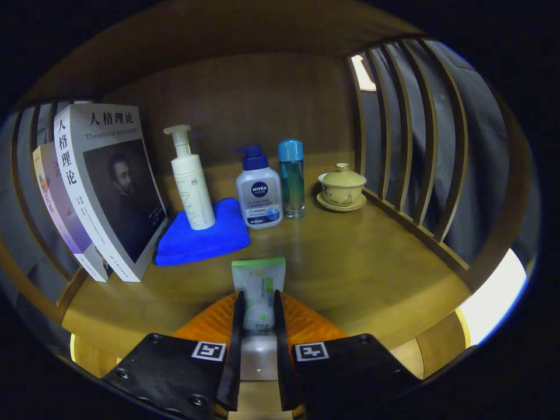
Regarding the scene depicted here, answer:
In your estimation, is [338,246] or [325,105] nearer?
[338,246]

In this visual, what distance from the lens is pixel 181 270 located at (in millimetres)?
208

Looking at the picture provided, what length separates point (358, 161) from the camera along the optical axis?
0.367 m

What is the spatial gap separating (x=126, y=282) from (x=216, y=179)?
0.862 ft

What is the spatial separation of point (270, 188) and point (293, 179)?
0.137 feet

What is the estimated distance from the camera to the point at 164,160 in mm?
306

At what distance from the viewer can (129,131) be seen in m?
0.196

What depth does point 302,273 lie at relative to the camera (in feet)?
0.663

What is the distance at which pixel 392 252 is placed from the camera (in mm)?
214

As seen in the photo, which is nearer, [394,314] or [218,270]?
[394,314]

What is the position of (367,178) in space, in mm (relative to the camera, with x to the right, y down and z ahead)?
(185, -78, 368)

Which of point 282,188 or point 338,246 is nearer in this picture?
point 338,246

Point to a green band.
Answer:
(259, 262)

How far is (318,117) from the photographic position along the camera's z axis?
1.062ft

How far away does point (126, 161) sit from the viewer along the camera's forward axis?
0.633 feet

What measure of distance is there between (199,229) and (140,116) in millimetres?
283

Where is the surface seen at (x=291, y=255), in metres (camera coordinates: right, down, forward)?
(0.016, 0.065, 0.233)

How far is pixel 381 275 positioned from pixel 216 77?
0.433 m
